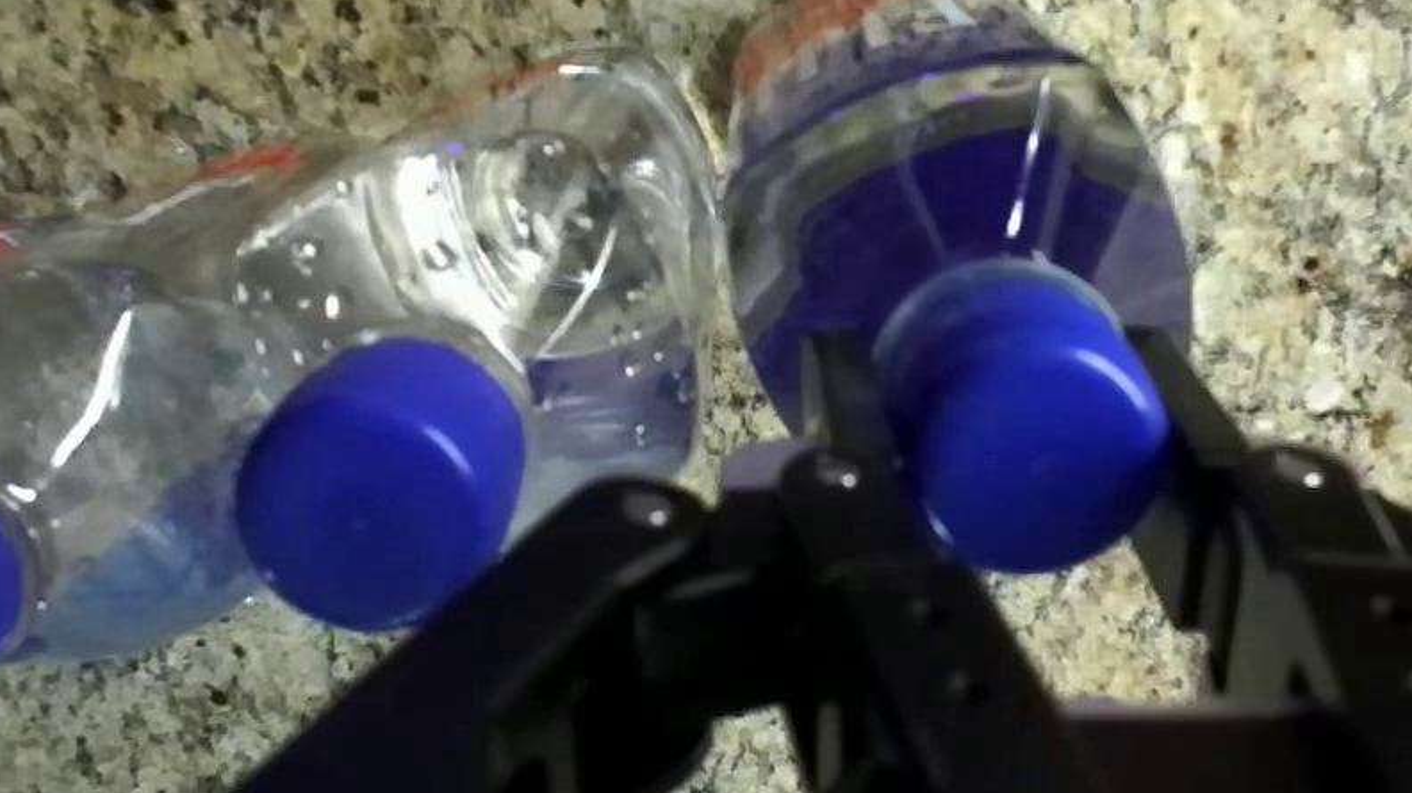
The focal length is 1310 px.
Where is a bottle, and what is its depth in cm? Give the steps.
Location: (949, 216)
Endpoints: (731, 269), (1190, 269)
Size in pixels = 1190 − 731 = 459 px
Physical size ≈ 6.8 cm
Distance = focal length × physical size ÷ size in pixels = 1310 × 6.8 ÷ 459 = 19.4 cm
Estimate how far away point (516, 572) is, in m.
0.110
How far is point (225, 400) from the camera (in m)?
0.198
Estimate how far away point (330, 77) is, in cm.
31.0
